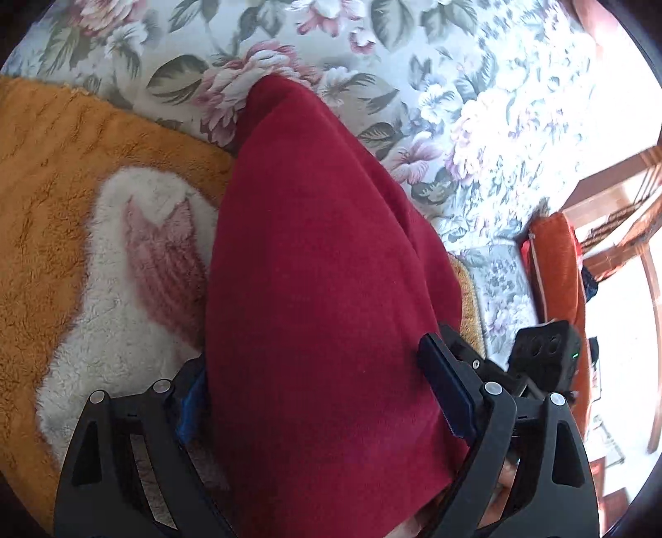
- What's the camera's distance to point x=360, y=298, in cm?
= 9.7
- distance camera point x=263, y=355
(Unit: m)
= 0.081
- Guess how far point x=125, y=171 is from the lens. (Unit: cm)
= 10.2
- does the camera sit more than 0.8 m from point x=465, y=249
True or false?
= false
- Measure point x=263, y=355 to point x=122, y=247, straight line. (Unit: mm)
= 85
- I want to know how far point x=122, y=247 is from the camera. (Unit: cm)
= 9.1
